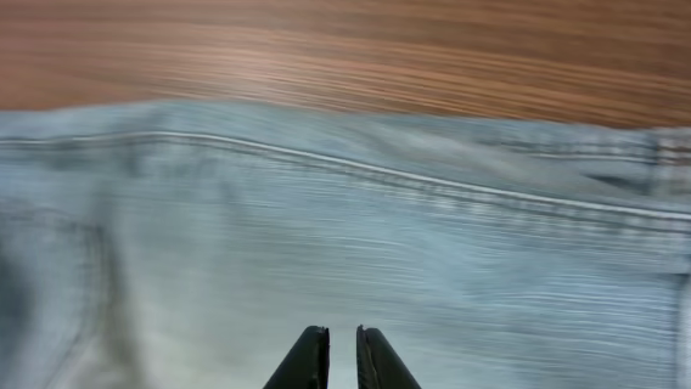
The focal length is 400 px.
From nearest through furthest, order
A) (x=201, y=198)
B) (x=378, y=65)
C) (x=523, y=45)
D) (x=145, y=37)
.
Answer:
(x=523, y=45), (x=378, y=65), (x=201, y=198), (x=145, y=37)

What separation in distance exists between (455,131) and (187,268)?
0.556ft

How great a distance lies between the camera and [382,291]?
0.632 feet

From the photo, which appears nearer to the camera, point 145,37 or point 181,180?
point 181,180

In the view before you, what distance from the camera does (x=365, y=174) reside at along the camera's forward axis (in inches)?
7.91

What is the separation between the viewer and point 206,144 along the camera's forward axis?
0.236m

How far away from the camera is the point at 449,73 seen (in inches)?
7.53

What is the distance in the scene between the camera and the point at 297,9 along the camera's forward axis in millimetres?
223

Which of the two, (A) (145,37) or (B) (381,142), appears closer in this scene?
(B) (381,142)

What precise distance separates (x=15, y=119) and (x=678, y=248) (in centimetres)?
42.0

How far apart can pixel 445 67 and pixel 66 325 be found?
29.1cm

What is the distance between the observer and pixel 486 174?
7.14 inches

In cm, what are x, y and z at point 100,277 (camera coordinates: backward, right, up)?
(-25.6, -16.2, -5.5)

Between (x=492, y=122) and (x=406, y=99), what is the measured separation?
42mm

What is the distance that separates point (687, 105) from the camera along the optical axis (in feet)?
0.518

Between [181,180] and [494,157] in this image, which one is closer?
[494,157]

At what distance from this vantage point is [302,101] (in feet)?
0.711

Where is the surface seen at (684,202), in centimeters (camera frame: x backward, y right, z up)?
(-15.5, 13.4, -0.3)

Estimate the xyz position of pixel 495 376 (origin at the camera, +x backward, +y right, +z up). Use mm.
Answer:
(-172, 66, -80)

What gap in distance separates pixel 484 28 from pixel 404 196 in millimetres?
88

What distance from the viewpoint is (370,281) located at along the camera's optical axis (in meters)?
0.195

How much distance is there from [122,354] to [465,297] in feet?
0.698

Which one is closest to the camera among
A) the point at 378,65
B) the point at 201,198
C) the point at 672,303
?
the point at 672,303
